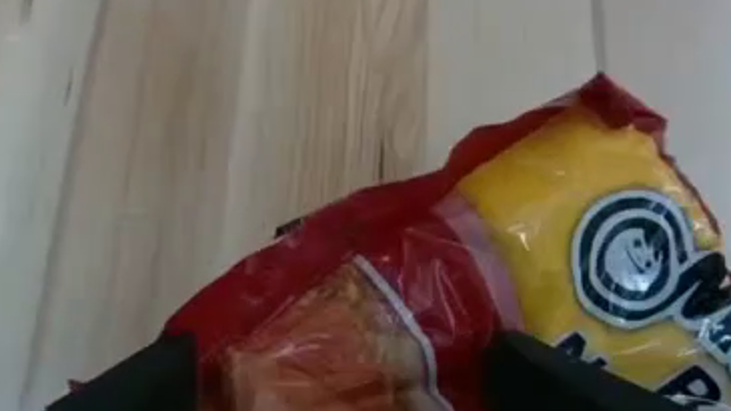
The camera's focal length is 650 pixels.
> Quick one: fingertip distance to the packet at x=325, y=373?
0.5 inches
